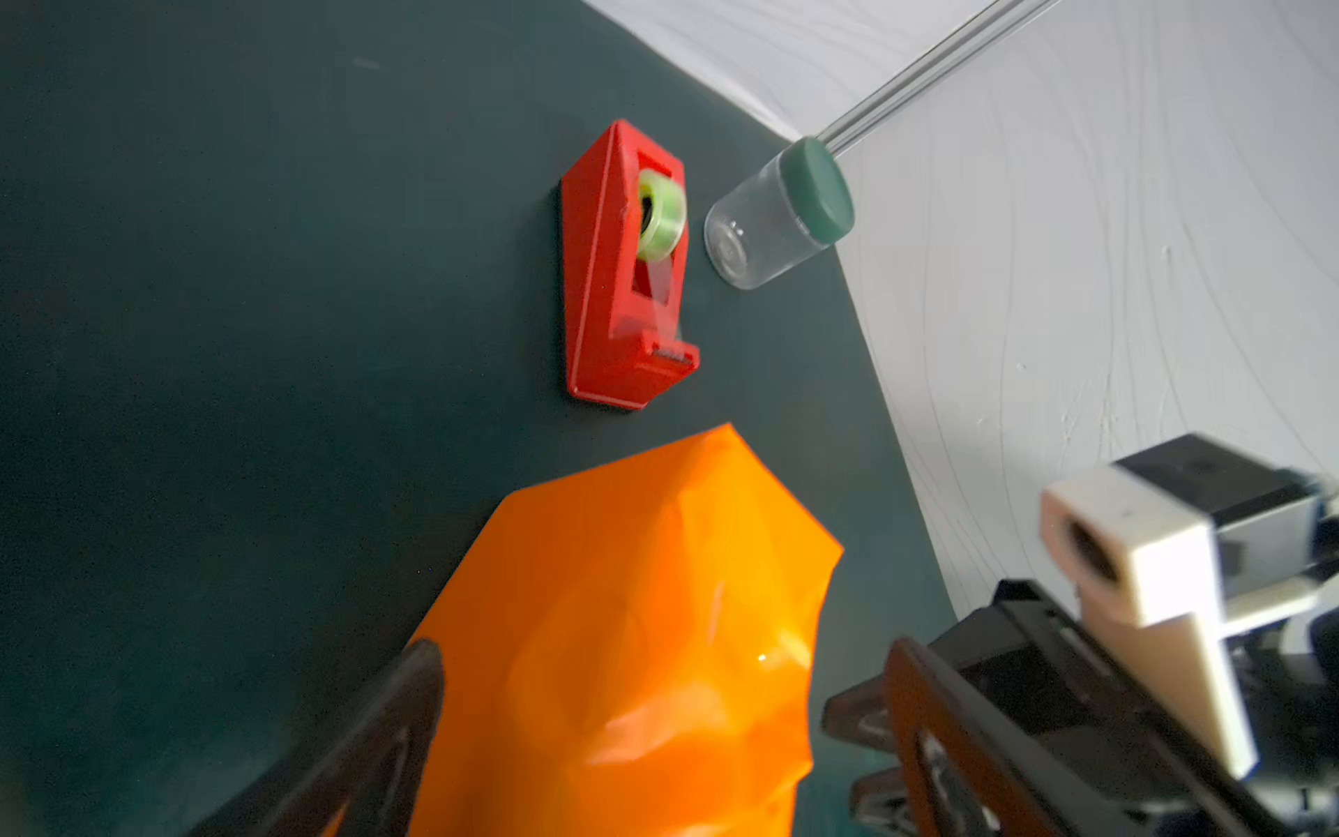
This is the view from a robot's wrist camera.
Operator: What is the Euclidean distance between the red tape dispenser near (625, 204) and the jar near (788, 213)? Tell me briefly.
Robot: Straight line: 17 cm.
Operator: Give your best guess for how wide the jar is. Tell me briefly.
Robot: Maybe 8 cm.
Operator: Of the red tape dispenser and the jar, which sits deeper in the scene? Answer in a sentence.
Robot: I'd go with the jar.
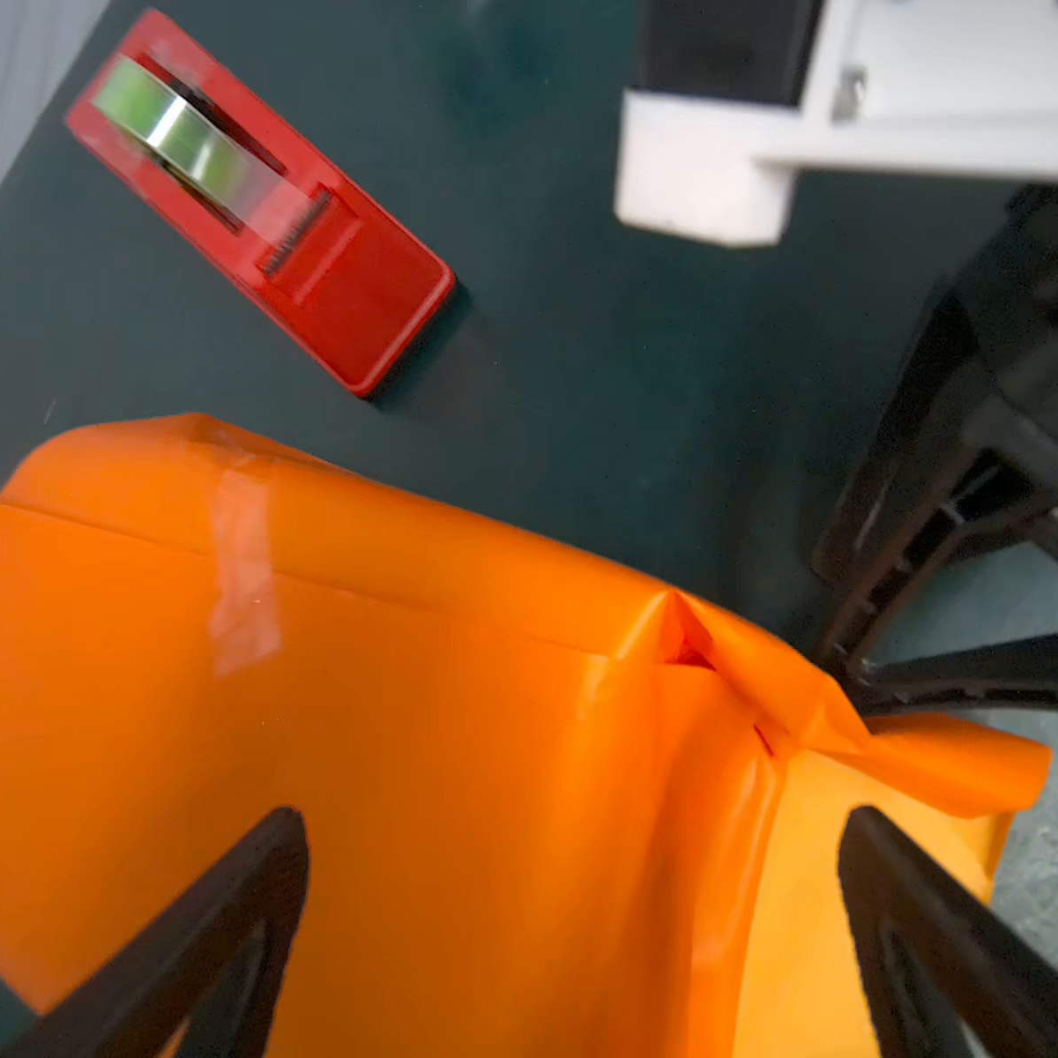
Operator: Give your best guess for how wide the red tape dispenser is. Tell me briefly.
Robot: Maybe 5 cm.
